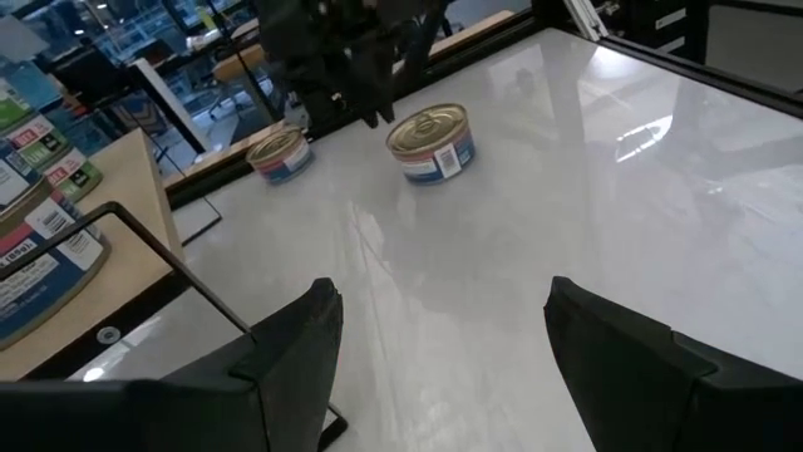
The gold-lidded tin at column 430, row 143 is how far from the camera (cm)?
Around 37.8 cm.
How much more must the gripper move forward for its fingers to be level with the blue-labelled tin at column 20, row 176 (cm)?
Around 7.5 cm.
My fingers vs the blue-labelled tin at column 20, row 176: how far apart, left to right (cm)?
Left: 17.8 cm.
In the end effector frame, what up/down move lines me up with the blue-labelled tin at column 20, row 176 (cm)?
Up: 1.8 cm.
